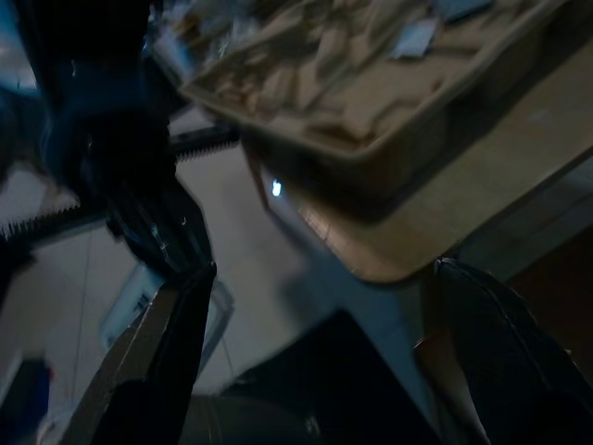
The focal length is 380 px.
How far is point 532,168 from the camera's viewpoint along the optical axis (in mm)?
189

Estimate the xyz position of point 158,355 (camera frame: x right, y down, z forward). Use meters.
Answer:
(-0.026, 0.026, 0.070)

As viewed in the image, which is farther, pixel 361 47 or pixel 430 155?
pixel 361 47

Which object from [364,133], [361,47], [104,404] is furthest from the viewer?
[361,47]

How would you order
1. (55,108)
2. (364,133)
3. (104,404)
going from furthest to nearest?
(364,133), (55,108), (104,404)

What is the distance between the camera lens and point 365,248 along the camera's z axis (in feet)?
0.628

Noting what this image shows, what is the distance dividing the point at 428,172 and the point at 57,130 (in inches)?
7.45

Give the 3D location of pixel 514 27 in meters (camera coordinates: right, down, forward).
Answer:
(0.122, -0.107, 0.209)

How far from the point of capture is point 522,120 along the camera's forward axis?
215 millimetres

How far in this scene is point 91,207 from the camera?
0.168 m

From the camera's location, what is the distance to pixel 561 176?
191 millimetres

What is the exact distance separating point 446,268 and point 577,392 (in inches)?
1.83

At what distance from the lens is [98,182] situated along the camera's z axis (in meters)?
0.162

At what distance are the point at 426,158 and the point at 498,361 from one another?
15.8 centimetres

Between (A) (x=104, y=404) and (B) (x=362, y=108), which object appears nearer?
(A) (x=104, y=404)

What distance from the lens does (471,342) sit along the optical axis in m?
0.088

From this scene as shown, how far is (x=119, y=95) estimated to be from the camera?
17.2 cm

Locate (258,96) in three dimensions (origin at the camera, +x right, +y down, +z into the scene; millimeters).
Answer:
(-35, -110, 339)

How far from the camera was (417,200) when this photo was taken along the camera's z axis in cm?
20.1

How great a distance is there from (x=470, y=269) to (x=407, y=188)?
11.9cm

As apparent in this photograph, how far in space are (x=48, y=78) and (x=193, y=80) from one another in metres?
0.282

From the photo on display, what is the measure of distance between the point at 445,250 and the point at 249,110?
21.1 cm
